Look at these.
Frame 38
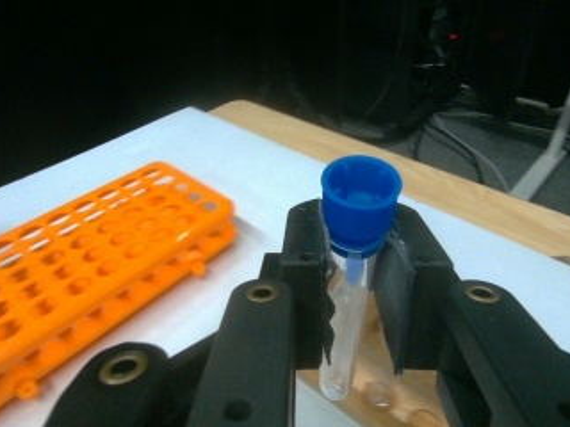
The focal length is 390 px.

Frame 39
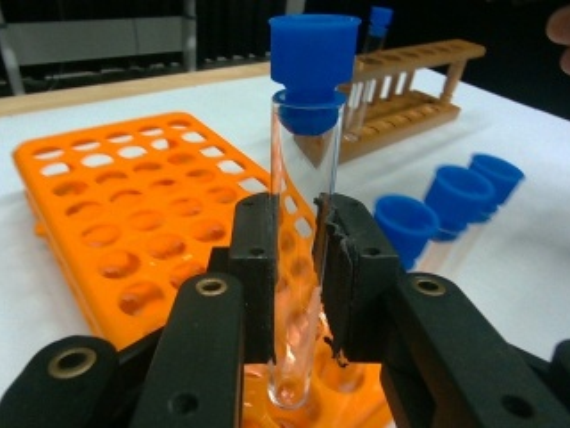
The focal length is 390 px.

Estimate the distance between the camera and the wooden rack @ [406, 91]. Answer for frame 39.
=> Approximately 0.49 meters.
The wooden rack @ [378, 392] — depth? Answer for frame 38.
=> Approximately 0.23 meters.
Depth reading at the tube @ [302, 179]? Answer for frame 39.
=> Approximately 0.07 meters.
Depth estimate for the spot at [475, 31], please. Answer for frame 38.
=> Approximately 1.78 meters.
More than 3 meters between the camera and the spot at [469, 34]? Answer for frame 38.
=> No.
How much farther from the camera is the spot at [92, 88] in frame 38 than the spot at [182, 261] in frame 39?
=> 1.04 meters.
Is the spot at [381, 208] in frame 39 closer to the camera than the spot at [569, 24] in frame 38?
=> Yes.
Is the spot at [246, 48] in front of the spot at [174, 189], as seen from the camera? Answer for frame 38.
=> No.
